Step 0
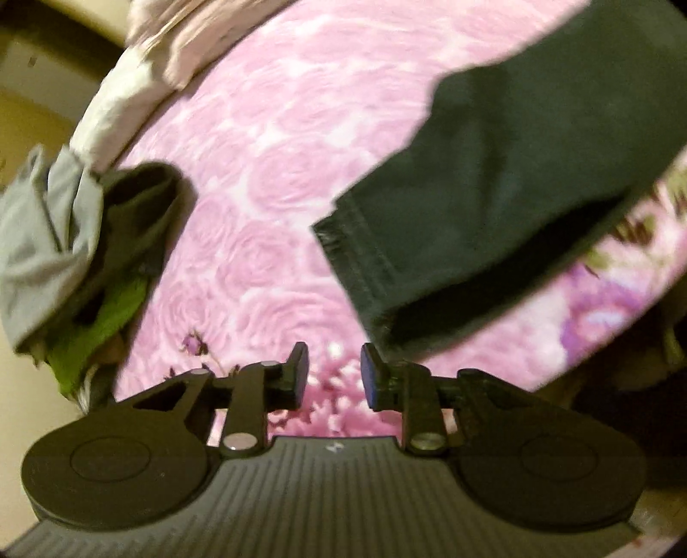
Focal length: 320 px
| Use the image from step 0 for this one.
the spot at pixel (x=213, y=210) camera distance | 400 mm. |
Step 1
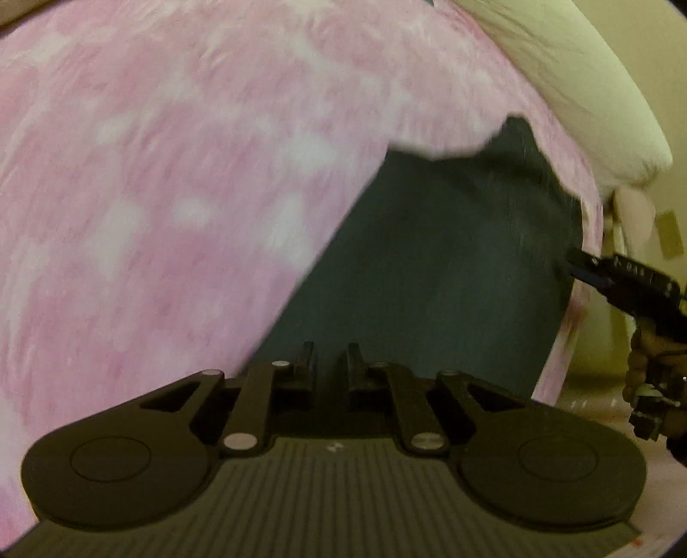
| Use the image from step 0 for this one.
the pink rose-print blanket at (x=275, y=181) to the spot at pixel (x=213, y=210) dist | 107 mm. |
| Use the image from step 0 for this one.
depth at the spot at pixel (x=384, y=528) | 40 mm. |
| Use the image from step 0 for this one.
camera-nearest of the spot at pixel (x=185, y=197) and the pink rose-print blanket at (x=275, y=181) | The pink rose-print blanket at (x=275, y=181). |
